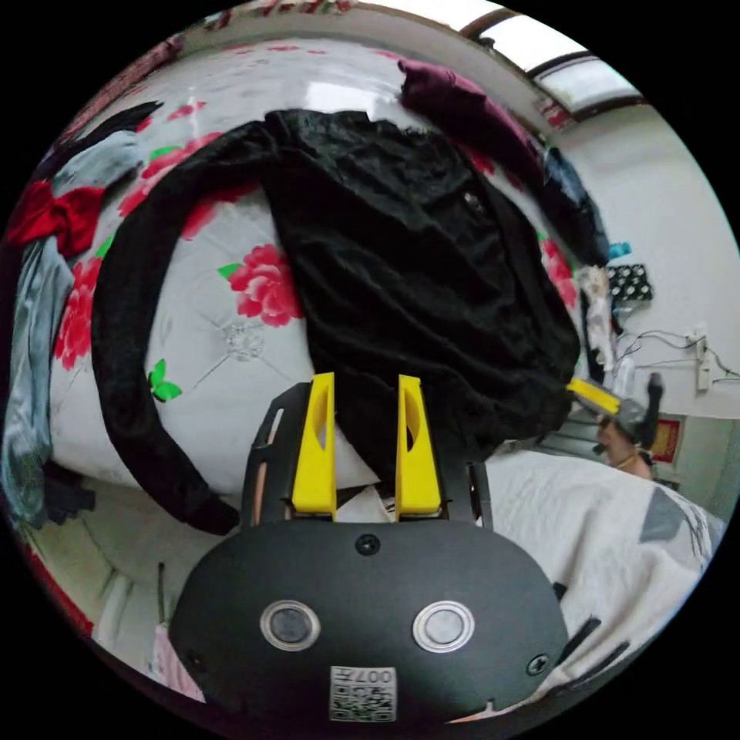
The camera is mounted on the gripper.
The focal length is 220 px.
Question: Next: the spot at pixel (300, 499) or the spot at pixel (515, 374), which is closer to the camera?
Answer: The spot at pixel (300, 499).

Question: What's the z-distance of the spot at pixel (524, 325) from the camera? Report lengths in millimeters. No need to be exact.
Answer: 302 mm.

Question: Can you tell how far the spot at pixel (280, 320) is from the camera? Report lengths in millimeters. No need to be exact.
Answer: 179 mm.

